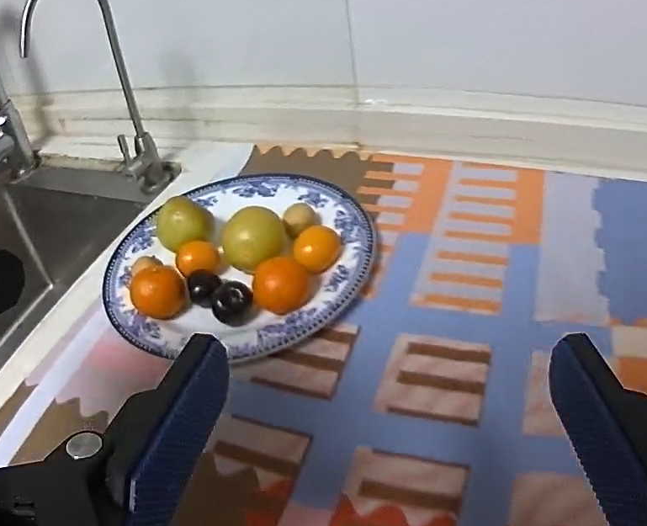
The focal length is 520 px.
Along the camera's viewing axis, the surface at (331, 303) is 13.7 inches out.
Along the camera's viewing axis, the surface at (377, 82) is 19.3 inches out.
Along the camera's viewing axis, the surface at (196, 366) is 4.1 inches out.
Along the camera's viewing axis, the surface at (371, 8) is 17.4 inches out.
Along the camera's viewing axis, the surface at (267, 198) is 18.3 inches out.
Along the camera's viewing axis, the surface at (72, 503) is 2.6 inches out.
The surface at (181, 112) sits 23.3 inches from the camera.
